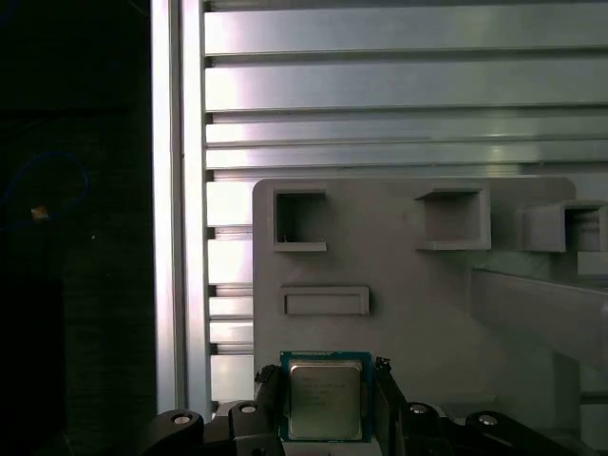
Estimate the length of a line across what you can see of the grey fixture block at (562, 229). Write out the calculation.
Real size ≈ 2.9 cm
Edges: (562, 201), (562, 252)
Size in pixels = 252 - 201 = 51 px
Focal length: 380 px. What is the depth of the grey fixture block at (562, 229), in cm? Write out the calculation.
Depth = focal length * real size / size in pixels = 380 * 2.9 / 51 = 21.6 cm
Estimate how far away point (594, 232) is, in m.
0.219
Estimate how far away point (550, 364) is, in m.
0.251
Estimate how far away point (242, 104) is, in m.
0.262
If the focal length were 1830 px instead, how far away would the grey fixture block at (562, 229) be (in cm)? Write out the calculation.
Depth = focal length * real size / size in pixels = 1830 * 2.9 / 51 = 104.1 cm
